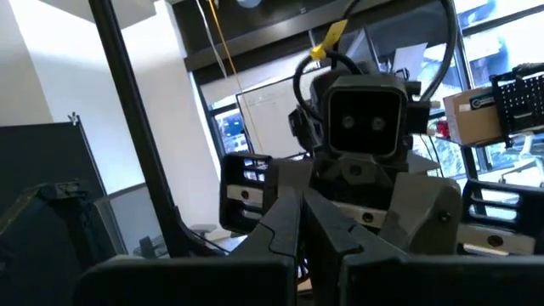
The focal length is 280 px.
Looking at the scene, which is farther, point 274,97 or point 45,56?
point 274,97

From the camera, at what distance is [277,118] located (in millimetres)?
3144

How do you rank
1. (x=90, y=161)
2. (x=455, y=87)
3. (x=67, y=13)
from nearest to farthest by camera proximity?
(x=90, y=161) → (x=67, y=13) → (x=455, y=87)

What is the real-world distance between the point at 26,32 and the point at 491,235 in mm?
3263

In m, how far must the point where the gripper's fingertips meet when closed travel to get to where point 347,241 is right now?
0.044

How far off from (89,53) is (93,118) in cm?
75.4

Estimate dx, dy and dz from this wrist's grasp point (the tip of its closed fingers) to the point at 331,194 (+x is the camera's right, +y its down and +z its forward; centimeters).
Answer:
(2.4, 0.8, 6.6)

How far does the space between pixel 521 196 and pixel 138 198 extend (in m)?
2.108

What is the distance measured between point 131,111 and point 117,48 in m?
0.136

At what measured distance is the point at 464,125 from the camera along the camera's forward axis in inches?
75.64

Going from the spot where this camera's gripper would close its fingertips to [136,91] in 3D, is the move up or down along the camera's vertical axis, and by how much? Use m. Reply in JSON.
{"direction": "up", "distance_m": 0.151}

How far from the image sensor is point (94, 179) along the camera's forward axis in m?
2.219

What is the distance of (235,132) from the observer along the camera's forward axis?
3.701 meters

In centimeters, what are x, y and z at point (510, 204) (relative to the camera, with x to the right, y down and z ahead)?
(12.4, 2.8, 14.5)

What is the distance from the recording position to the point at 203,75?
11.918 feet

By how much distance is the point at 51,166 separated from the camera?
1962 mm

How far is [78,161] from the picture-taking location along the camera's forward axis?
84.71 inches

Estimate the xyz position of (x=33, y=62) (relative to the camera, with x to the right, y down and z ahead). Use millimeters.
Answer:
(-2029, -749, 2271)

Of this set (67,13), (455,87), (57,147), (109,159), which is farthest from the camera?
(455,87)

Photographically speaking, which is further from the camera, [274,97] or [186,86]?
[186,86]

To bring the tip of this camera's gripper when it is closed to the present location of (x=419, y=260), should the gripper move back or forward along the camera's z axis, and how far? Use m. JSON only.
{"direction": "back", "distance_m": 0.072}

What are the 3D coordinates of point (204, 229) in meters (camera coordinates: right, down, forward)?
(-0.538, 0.564, 2.032)

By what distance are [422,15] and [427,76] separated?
27.30 inches

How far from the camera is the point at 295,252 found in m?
0.063

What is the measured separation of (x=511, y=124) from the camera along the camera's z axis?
5.871 ft

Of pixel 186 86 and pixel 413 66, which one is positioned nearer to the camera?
pixel 413 66

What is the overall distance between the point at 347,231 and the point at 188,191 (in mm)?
3607
